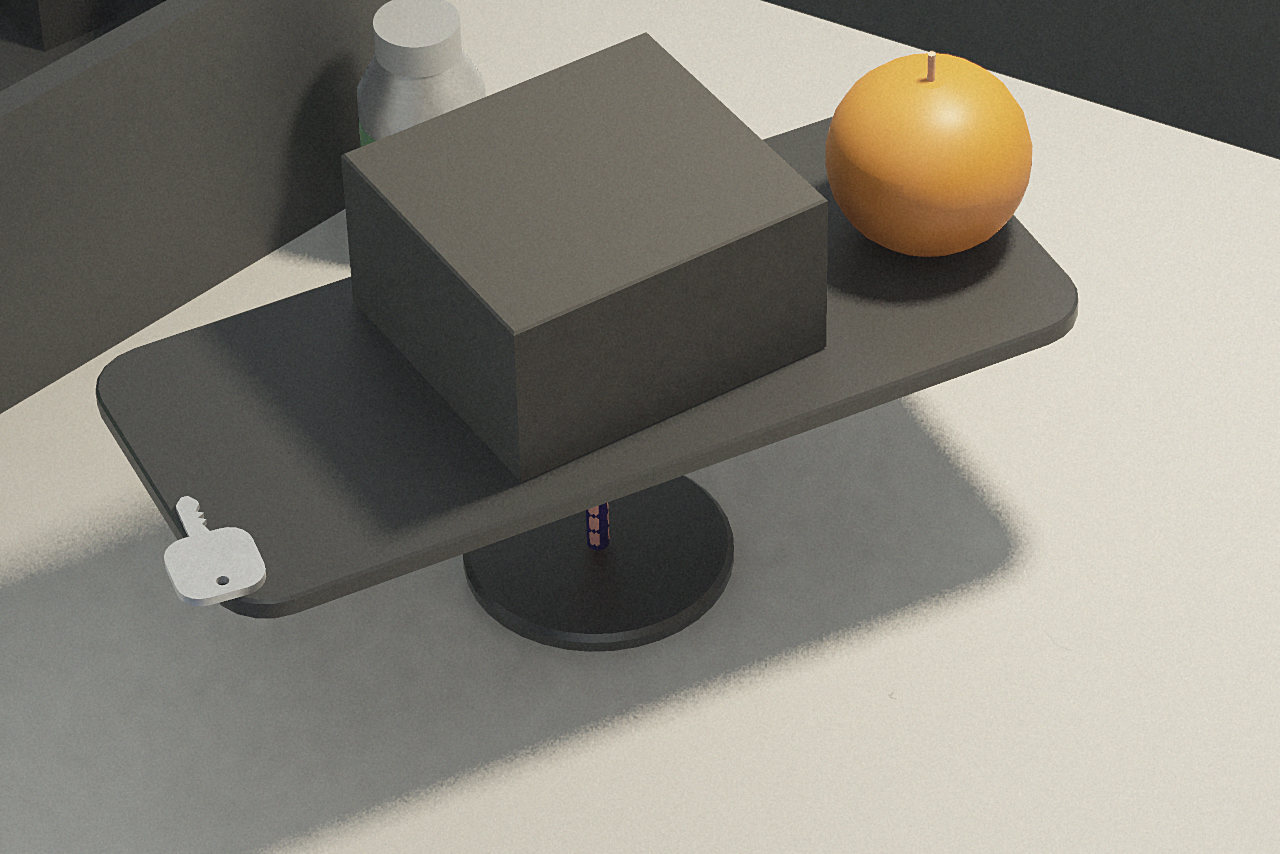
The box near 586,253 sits 1.3 m from the camera.
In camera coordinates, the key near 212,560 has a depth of 1.3 m.
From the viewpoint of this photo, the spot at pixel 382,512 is 1.3 m away.
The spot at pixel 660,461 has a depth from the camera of 1.4 m.
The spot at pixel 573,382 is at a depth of 1.3 m.
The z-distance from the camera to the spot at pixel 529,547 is 1.5 m.
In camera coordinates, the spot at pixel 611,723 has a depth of 1.4 m.
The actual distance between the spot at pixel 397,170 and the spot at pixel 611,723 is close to 0.2 m.
